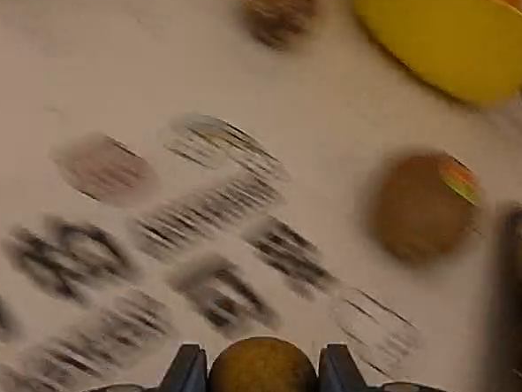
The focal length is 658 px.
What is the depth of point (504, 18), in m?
0.42
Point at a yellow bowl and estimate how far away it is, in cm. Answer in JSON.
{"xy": [459, 15], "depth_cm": 43.6}
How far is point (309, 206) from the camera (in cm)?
30.8
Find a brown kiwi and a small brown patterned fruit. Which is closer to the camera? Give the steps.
Brown kiwi: at (420, 210), depth: about 29.2 cm
Small brown patterned fruit: at (278, 9), depth: about 39.2 cm
Compare the depths: 29.2 < 39.2
Closer: brown kiwi
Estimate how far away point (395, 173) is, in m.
0.31
